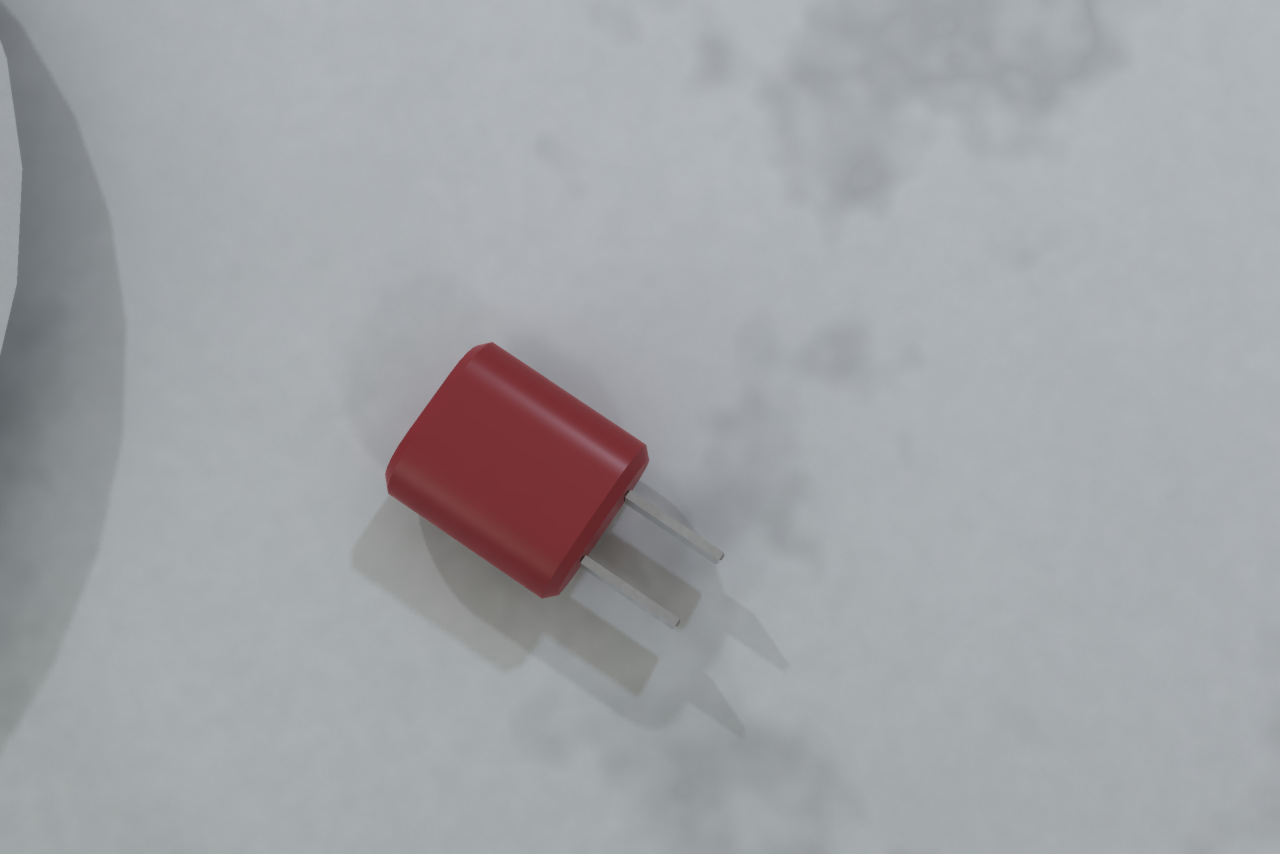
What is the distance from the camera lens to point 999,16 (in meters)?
0.281

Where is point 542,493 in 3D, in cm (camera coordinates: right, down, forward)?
(-1.5, 1.0, 24.2)

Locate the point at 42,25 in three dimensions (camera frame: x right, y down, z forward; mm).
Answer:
(-106, -71, 275)

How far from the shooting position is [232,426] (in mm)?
262

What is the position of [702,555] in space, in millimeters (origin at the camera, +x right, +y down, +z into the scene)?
(10, 21, 254)

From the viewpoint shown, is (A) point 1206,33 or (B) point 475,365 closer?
(B) point 475,365

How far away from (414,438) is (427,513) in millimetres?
13

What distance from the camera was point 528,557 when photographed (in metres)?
0.242

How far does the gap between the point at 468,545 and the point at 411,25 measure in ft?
0.316

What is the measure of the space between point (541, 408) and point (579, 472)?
1.2cm

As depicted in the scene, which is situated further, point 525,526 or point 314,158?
point 314,158

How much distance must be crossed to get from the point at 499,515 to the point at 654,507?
0.025 m

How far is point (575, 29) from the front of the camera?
0.278m

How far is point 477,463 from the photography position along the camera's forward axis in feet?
0.796

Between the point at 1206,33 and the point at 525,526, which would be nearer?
the point at 525,526

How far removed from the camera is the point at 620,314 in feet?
0.879

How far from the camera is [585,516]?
0.242 metres

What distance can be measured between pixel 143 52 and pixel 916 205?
0.456ft

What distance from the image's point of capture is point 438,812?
25.1 cm

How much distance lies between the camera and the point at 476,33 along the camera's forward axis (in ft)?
0.910

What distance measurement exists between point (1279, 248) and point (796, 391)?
9.0 cm
